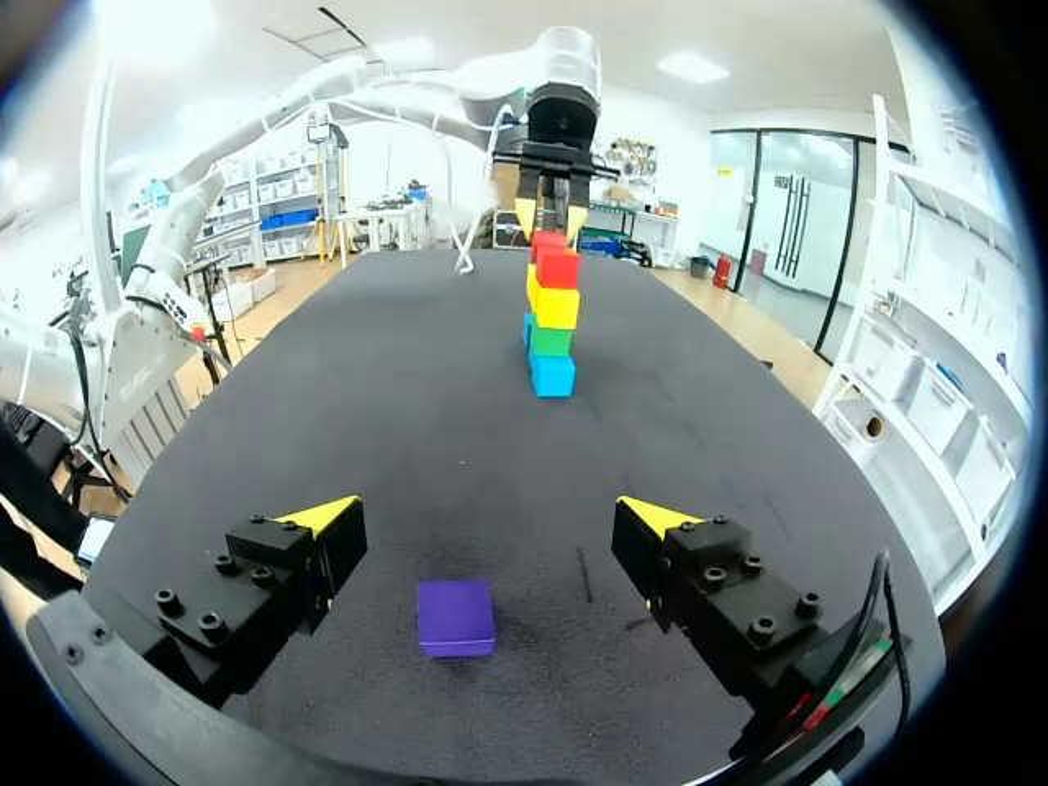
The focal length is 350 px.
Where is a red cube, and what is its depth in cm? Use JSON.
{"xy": [559, 262], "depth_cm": 26.3}
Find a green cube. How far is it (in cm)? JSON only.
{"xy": [547, 343], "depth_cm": 28.9}
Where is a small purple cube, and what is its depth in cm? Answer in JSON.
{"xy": [456, 621], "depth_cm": 11.1}
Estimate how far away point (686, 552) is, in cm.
6.3
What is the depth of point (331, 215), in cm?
364.9
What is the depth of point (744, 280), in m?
3.652
